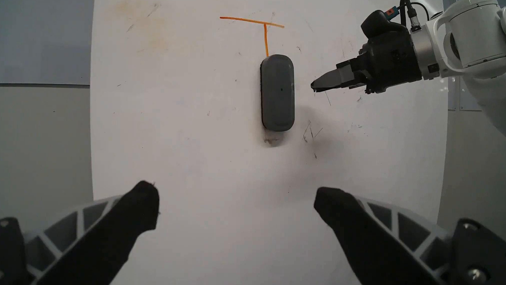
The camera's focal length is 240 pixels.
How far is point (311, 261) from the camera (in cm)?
49.6
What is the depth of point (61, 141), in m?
0.497
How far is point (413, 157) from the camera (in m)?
0.708
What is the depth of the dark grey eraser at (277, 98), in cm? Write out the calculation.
Physical span ≈ 12.4 cm
Opposite edges: (276, 54), (278, 131)
Apparent span = √((278 - 276)² + (131 - 54)²) = 77 px
Distance from the camera = focal length · physical span / apparent span = 240 · 12.4 / 77 = 38.6 cm
